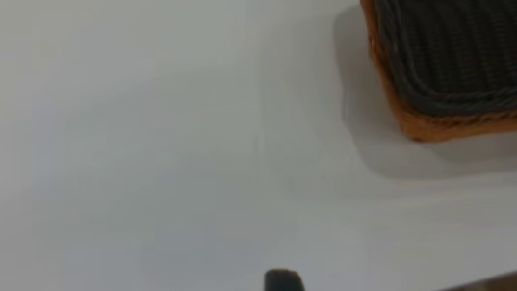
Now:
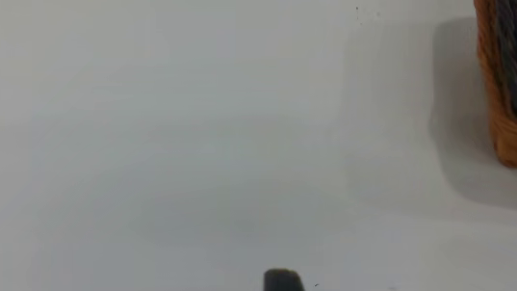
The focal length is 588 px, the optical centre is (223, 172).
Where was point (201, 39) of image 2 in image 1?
[120, 70]
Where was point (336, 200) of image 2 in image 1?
[273, 203]
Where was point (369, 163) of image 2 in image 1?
[295, 162]
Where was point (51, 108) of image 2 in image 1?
out of view
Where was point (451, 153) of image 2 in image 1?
[365, 138]
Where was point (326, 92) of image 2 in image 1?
[246, 101]
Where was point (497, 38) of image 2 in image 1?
[383, 37]
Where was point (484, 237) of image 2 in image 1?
[405, 210]
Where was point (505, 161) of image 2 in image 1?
[412, 138]
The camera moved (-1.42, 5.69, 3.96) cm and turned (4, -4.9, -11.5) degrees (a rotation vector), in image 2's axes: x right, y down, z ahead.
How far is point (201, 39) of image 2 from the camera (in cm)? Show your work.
Same point in image 1: (120, 70)
Lens distortion: small
Corrected for the turn = (120, 70) rotated by (-4, 4.9, 11.5) degrees = (189, 99)
Parallax in y = 99 - 39 = 60 px
Pixels from centre = 99 - 172 = -73 px
Depth = (focal length * move down - pixels from centre * move ahead) / parallax = (588 * 5.69 - (-73) * 3.96) / 60 = (3345.72 - (-289.08)) / 60 = 3634.8 / 60 = 60.6 cm
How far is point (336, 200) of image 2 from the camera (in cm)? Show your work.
Same point in image 1: (273, 203)
Lens distortion: small
Corrected for the turn = (273, 203) rotated by (-4, 4.9, 11.5) degrees = (313, 259)
Parallax in y = 259 - 200 = 59 px
Pixels from centre = 259 - 172 = 87 px
Depth = (focal length * move down - pixels from centre * move ahead) / parallax = (588 * 5.69 - 87 * 3.96) / 59 = (3345.72 - 344.52) / 59 = 3001.2 / 59 = 50.9 cm
